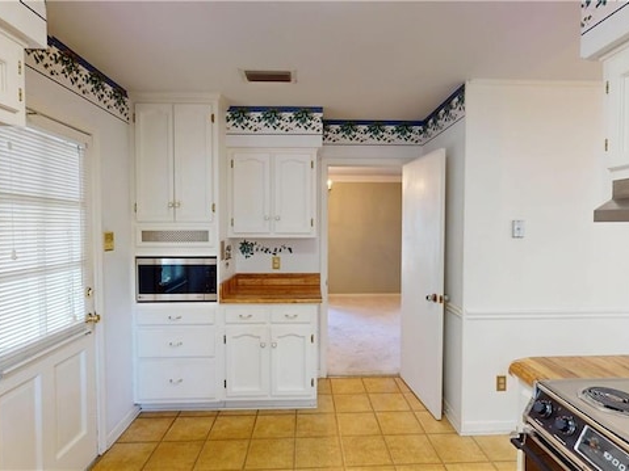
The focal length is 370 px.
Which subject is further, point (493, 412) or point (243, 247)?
point (243, 247)

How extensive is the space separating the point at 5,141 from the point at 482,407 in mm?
3099

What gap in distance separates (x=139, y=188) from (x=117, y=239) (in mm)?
432

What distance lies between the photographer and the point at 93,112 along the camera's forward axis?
2.24m

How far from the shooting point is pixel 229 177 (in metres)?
3.09

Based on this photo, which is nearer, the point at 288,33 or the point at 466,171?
the point at 288,33

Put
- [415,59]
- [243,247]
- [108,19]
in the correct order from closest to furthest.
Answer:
[108,19], [415,59], [243,247]

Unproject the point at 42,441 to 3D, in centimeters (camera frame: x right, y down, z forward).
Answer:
(-132, 100, 180)

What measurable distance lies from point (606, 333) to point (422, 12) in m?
2.42

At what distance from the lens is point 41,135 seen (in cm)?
182

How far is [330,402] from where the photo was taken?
9.86ft

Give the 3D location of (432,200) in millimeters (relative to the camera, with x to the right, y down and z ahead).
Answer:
(891, -267, 2741)

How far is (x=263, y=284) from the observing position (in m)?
3.40

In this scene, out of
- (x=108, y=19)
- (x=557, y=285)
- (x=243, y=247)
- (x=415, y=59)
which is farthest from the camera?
(x=243, y=247)

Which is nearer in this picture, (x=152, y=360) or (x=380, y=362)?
(x=152, y=360)

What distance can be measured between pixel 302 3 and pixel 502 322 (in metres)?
2.26

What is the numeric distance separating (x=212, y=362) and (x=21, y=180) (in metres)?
1.73

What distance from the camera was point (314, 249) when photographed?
11.4 ft

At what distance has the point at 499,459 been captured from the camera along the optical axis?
2243 millimetres

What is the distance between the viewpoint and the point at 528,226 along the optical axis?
2.44m

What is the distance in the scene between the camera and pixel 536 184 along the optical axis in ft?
8.00

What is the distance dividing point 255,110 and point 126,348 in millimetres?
2084

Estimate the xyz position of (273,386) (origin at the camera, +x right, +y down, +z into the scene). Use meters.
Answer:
(-0.31, 1.17, 2.84)
